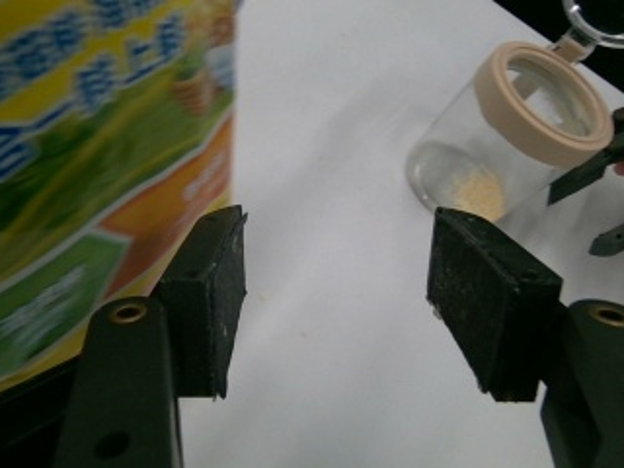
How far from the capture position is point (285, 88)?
0.987 ft

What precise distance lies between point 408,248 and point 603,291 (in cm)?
16.3

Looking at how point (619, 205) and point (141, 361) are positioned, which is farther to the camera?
point (619, 205)

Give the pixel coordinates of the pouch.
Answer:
(30,164)

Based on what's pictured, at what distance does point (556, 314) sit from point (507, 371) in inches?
0.51

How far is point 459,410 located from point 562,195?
163 mm

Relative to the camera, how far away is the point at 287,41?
0.33 meters

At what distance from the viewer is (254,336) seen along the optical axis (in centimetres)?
21.3

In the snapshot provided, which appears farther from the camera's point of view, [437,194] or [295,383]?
[437,194]

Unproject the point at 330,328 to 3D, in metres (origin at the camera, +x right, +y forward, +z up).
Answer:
(0.010, 0.229, -0.051)

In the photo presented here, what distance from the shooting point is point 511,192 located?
0.26 m

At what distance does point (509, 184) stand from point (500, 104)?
0.05 metres

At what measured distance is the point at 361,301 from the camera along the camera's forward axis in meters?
0.24

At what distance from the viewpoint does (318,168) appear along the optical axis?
0.910ft

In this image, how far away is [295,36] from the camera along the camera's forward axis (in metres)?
0.33

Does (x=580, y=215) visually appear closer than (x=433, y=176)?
No

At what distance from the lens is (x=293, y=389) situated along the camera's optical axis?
0.680 feet

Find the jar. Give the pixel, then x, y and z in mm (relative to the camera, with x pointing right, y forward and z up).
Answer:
(515, 137), at (107, 225, 51)

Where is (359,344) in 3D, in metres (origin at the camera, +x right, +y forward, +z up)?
(0.026, 0.231, -0.060)
